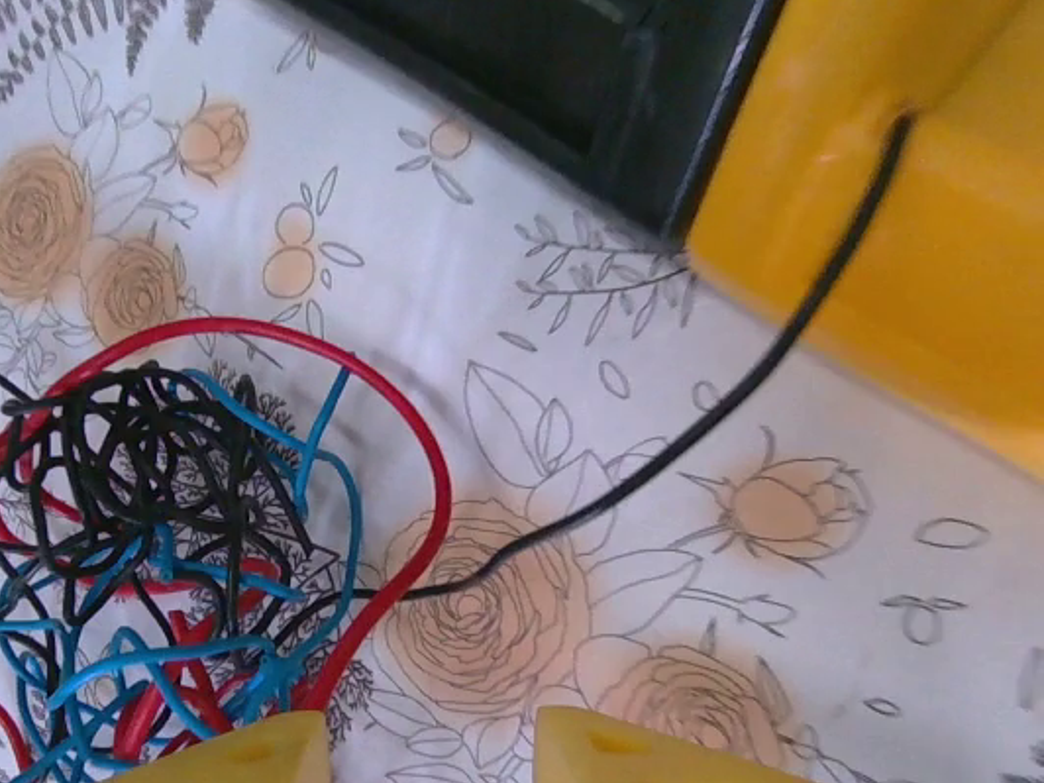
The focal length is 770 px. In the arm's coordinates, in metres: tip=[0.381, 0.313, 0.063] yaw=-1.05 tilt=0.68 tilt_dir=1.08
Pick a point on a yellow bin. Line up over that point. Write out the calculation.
Yellow bin: pixel (917, 199)
Going straight down, the gripper lands at: (529, 684)
Error right in the image: about 0.055 m
Error up in the image: about 0.058 m
Image right, in the arm's axes = (cos(yaw), sin(yaw)) = (cos(-1.05), sin(-1.05)) = (0.498, -0.867)
Image up, in the arm's axes = (-sin(yaw), cos(yaw)) = (0.867, 0.498)
Move = error right * image right + error up * image up = 0.055 * (0.498, -0.867) + 0.058 * (0.867, 0.498) = (0.078, -0.019) m
Goal = tip + move = (0.381, 0.313) + (0.078, -0.019) = (0.459, 0.294) m
Distance to move = sqrt(0.078^2 + (-0.019)^2) = 0.080 m
Lined up to begin with (within 0.02 m)? 0.080 >= 0.02, so no
